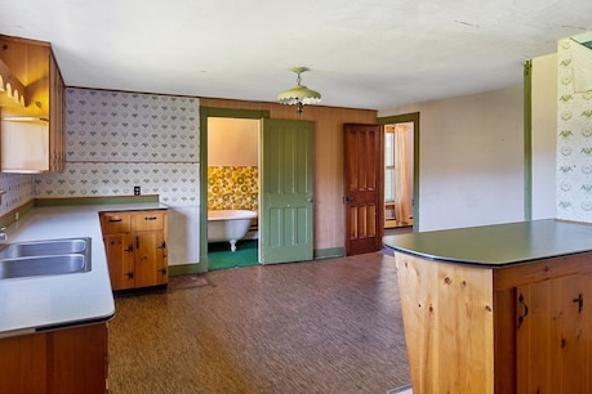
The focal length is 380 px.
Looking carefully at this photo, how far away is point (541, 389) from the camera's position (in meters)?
1.85

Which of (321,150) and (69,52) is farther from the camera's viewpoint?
(321,150)

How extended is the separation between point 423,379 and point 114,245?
10.2 ft

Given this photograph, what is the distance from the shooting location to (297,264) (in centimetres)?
535

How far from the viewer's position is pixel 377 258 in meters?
5.79

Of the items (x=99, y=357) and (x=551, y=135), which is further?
(x=551, y=135)

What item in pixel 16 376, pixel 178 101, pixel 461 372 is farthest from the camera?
pixel 178 101

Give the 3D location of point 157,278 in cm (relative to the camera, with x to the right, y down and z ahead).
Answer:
(-151, 88, 406)

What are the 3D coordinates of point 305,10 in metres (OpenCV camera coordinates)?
(0.04, -1.05, 2.09)

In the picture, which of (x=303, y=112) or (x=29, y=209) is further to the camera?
(x=303, y=112)

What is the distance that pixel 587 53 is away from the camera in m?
2.63

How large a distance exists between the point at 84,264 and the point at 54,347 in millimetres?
786

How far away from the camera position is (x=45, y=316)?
3.96ft

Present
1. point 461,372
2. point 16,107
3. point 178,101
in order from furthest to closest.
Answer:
point 178,101 → point 16,107 → point 461,372

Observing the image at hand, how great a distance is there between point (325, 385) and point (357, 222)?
3.67 metres

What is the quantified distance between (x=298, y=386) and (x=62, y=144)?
3131 mm

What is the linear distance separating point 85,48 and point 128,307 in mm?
2419

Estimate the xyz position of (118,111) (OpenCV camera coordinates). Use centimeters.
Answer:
(-213, -103, 429)

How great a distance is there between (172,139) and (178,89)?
691mm

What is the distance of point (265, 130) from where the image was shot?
509cm

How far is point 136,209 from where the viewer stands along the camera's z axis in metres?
3.95

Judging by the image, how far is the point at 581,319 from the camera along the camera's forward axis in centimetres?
199

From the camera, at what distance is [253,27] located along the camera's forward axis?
2.32 meters
